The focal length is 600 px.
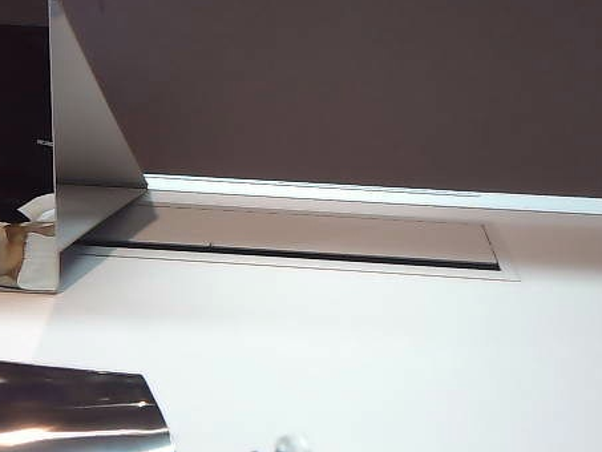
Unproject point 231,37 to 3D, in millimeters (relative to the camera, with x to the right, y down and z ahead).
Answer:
(-64, -176, 571)

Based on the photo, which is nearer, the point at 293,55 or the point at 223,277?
the point at 223,277

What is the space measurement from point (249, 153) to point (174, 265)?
167mm

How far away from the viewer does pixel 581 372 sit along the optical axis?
383mm

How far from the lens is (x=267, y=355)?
15.51 inches

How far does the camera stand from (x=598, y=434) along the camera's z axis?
332 millimetres

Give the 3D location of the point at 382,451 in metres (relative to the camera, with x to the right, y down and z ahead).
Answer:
(0.043, 0.120, 0.320)

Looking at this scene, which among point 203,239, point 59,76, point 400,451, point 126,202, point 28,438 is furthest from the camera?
point 126,202

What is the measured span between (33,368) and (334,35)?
38.9 centimetres

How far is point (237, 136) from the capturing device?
61.4cm

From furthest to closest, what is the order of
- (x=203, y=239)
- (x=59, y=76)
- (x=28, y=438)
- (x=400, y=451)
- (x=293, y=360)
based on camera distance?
(x=203, y=239) > (x=59, y=76) > (x=293, y=360) > (x=400, y=451) > (x=28, y=438)

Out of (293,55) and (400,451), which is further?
(293,55)

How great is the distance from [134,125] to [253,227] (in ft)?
0.543

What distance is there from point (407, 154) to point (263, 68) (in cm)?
16.6

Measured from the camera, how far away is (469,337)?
0.418 meters

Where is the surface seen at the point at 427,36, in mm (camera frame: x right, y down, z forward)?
(117, -175, 555)

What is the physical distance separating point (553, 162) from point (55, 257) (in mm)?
466

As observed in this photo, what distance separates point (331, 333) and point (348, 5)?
30.4 centimetres

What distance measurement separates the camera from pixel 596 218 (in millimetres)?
613

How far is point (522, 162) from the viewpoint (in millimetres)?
602

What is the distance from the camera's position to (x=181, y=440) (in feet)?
1.069

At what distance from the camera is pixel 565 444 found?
0.325 m

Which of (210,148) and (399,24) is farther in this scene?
(210,148)
